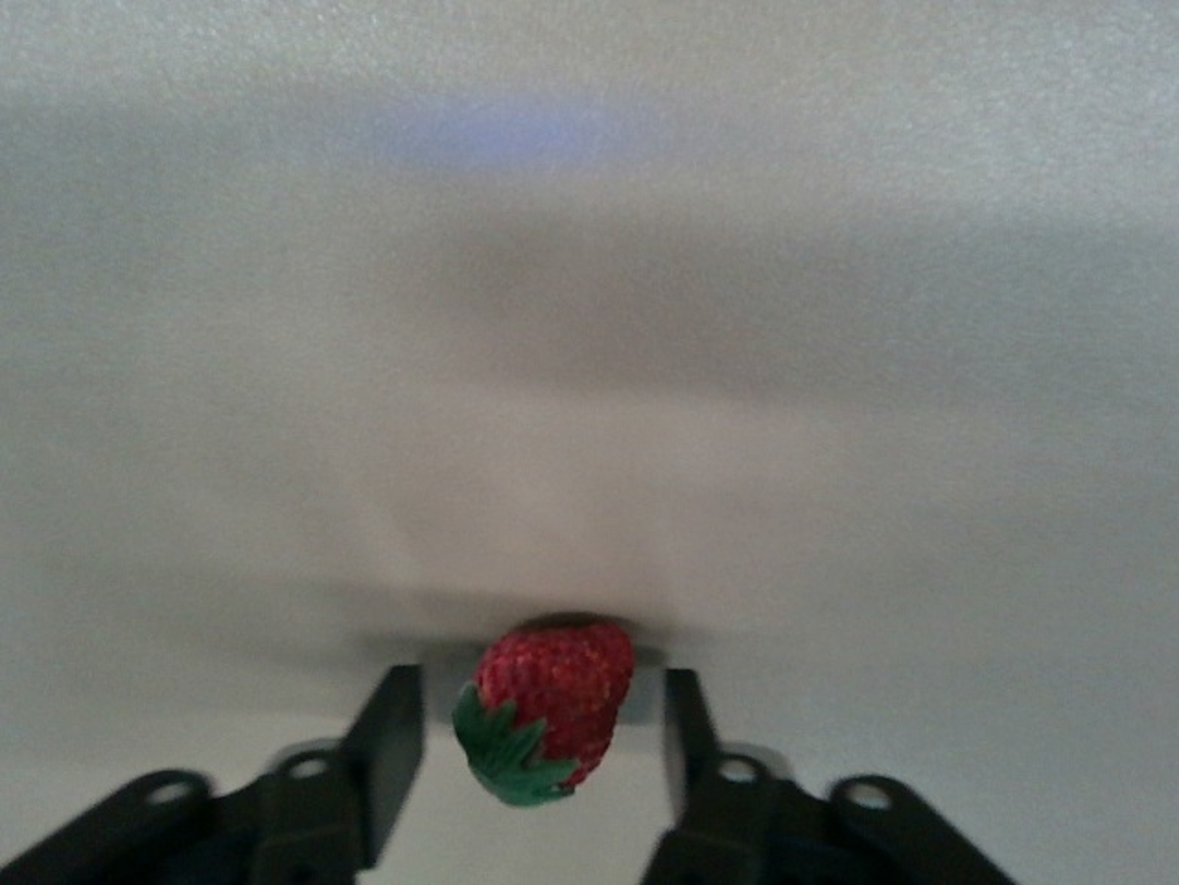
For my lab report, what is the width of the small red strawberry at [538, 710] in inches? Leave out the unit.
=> 1.1
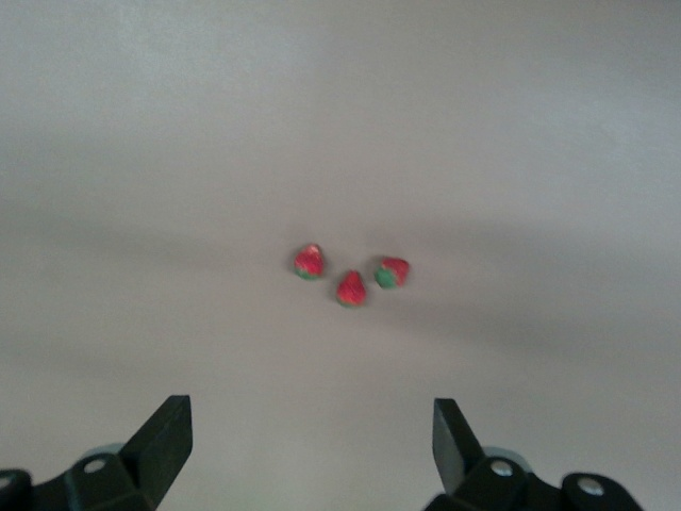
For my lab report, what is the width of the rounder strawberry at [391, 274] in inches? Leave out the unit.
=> 1.4
